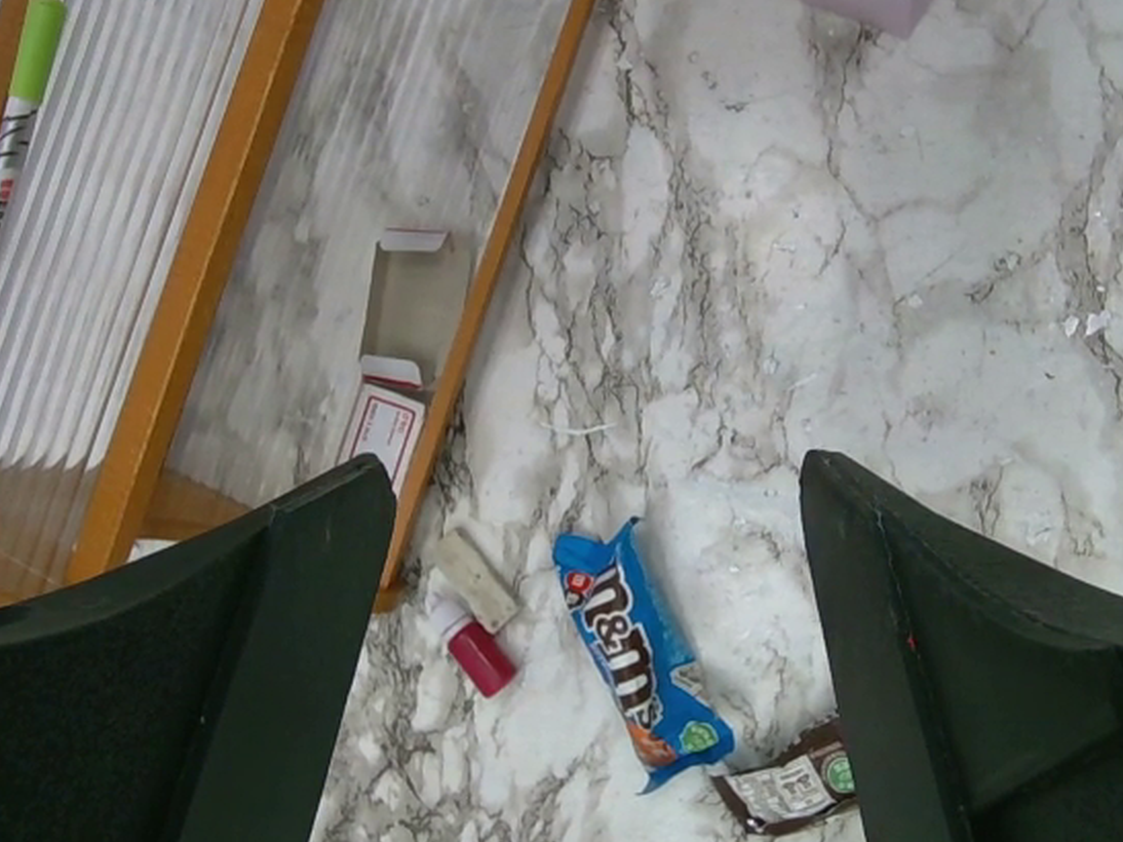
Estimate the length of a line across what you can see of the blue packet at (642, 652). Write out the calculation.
Actual size ≈ 11.1 cm
Edges: (595, 539), (690, 766)
Size in the image = √((690 - 595)² + (766 - 539)²) = 246 px
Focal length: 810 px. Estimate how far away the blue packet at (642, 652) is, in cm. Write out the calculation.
Distance from the camera = focal length × actual size / size in the image = 810 × 11.1 / 246 = 36.5 cm
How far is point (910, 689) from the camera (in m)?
0.094
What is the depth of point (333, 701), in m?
0.118
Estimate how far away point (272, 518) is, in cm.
10.6
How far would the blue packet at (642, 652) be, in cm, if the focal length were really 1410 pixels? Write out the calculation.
Distance from the camera = focal length × actual size / size in the image = 1410 × 11.1 / 246 = 63.6 cm
